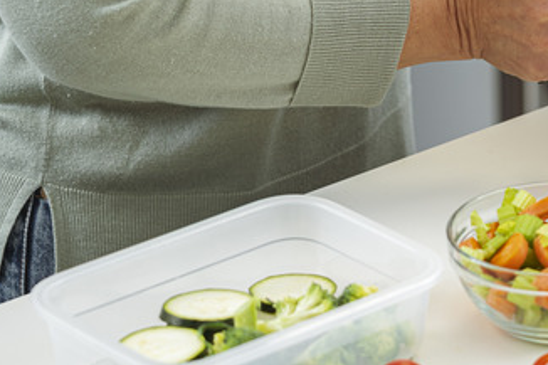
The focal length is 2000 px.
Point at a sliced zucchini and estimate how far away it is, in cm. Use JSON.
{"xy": [205, 306], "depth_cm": 105.3}
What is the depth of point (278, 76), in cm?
118.5
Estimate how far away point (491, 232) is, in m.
1.100
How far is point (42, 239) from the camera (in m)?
1.241
